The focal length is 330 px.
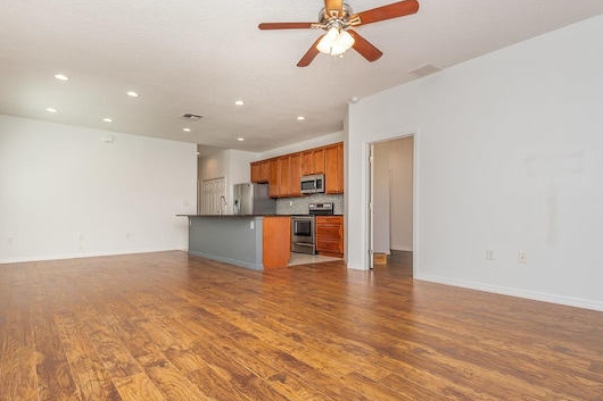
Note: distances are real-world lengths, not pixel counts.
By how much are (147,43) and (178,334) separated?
2.90m

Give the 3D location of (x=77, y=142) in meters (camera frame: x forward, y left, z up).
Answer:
(6.58, 4.62, 1.20)

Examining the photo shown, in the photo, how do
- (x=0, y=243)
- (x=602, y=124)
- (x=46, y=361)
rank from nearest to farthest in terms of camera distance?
(x=46, y=361)
(x=602, y=124)
(x=0, y=243)

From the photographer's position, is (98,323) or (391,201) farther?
(391,201)

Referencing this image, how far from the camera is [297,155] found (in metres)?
7.91

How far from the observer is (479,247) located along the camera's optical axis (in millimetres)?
3943

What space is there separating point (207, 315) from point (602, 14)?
457cm

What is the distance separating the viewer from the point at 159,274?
4791mm

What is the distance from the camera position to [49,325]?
8.56ft

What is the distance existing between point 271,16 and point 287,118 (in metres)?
3.34

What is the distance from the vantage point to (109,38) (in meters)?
3.24

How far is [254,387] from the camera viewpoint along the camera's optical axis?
1714 mm

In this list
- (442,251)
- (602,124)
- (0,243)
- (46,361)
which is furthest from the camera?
(0,243)

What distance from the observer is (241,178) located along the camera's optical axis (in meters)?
9.43

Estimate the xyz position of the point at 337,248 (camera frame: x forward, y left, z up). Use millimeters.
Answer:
(6822, -734, -995)

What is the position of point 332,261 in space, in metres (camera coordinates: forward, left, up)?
(6.19, -0.58, -1.16)

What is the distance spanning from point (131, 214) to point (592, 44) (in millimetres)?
7957

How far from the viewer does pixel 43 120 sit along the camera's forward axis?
6.15 m

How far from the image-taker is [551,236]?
11.3ft

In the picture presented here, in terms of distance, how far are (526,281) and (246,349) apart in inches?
123

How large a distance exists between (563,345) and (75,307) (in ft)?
13.4

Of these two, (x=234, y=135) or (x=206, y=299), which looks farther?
(x=234, y=135)

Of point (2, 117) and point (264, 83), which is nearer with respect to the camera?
point (264, 83)
